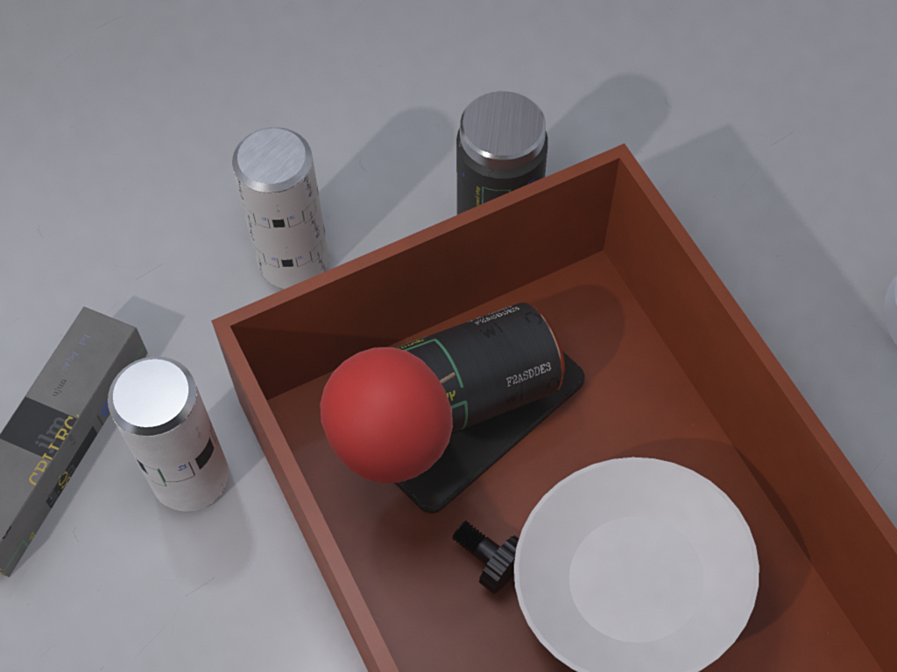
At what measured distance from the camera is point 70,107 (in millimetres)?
1062

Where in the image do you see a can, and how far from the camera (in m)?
[281, 205], 0.879 m

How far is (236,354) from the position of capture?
0.819m

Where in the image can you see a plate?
[636,569]

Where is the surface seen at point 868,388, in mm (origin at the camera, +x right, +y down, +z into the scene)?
(297, 37, 938)

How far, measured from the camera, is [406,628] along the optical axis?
0.856m

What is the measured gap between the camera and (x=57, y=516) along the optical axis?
89.7 cm

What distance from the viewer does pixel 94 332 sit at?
0.919 meters

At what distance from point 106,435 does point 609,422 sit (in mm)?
351

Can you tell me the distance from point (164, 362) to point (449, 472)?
0.697ft

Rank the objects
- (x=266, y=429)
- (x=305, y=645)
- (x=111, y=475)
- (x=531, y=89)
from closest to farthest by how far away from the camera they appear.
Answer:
(x=266, y=429) → (x=305, y=645) → (x=111, y=475) → (x=531, y=89)

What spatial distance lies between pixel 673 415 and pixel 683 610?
0.155 metres

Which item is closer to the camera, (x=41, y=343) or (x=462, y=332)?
(x=462, y=332)

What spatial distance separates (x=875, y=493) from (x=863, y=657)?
116mm

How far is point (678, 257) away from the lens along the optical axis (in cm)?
86.6

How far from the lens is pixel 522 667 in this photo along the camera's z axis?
2.766 ft

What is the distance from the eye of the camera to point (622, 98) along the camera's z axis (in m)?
1.062

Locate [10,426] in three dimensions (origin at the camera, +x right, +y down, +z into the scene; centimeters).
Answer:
(-29.3, 6.1, 88.6)

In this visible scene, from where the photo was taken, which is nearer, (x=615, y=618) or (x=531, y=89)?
(x=615, y=618)
